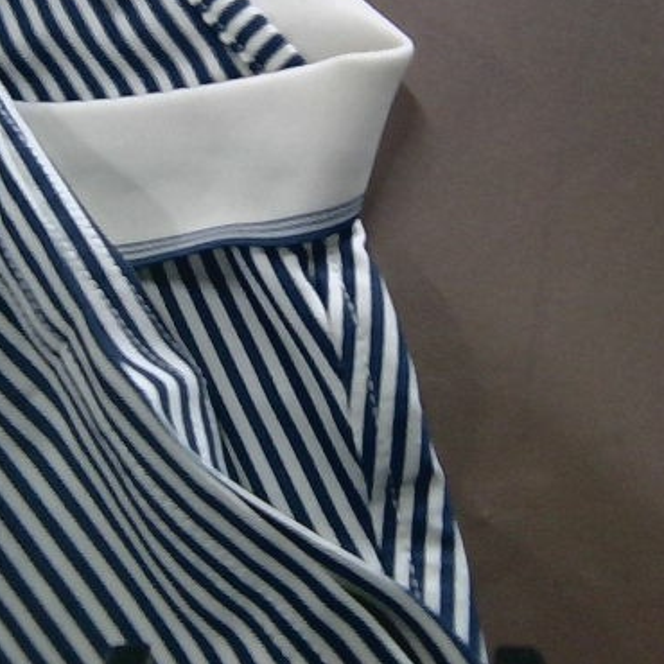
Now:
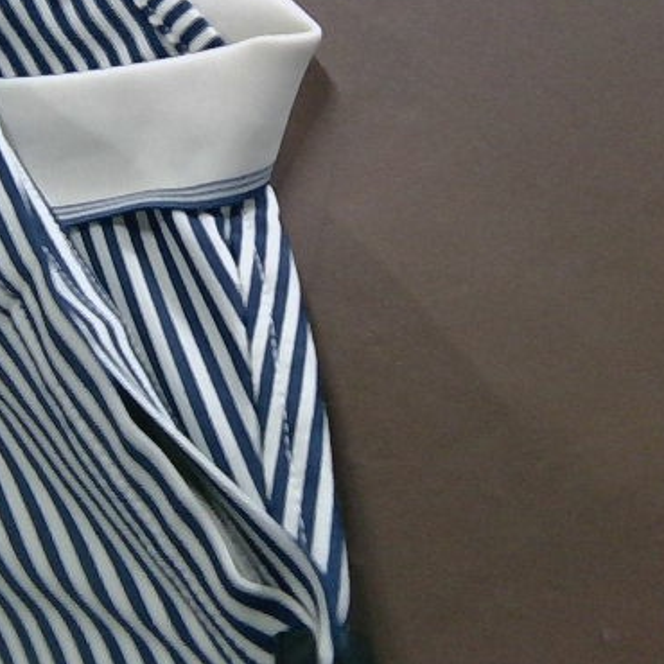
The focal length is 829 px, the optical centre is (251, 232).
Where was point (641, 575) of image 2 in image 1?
out of view
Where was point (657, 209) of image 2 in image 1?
out of view
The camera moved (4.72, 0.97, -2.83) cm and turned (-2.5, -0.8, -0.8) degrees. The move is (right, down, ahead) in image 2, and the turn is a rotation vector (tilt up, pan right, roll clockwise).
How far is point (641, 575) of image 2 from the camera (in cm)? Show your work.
In image 1: out of view, so can't triangulate
Depth by eye ≈ 18.3 cm
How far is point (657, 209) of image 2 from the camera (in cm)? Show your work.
In image 1: out of view, so can't triangulate
Depth by eye ≈ 19.6 cm
